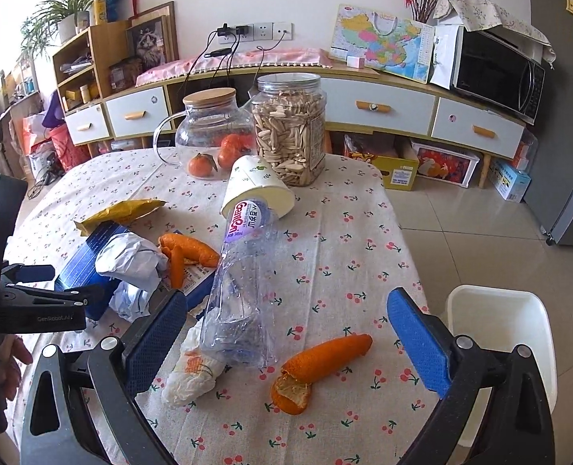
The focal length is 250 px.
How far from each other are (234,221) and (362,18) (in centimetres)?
104.0

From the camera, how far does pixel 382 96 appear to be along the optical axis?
0.711m

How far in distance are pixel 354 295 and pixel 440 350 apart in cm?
16.3

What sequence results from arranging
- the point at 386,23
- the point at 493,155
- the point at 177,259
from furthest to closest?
the point at 493,155 > the point at 386,23 > the point at 177,259

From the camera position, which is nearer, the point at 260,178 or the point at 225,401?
the point at 225,401

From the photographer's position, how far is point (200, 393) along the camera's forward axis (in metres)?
0.142

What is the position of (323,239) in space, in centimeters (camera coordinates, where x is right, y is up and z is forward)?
(4.1, -0.8, 27.3)

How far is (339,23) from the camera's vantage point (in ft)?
2.381

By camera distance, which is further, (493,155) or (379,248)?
(493,155)

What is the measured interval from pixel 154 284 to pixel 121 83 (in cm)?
119.6

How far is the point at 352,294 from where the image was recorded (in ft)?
0.733

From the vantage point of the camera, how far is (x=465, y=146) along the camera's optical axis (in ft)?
2.502

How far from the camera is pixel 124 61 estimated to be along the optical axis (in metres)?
0.799

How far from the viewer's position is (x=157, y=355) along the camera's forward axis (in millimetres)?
74

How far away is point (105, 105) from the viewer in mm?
808

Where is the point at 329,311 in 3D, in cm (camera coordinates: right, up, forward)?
(3.8, -7.1, 21.1)

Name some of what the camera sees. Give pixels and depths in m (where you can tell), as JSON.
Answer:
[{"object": "paper cup", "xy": [257, 190], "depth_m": 0.259}, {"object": "orange peel", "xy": [317, 366], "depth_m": 0.156}, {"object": "crumpled tissue", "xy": [192, 374], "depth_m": 0.146}, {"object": "white bin", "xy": [501, 346]}, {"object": "crushed clear bottle", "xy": [241, 290]}]

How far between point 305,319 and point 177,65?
1.041 meters
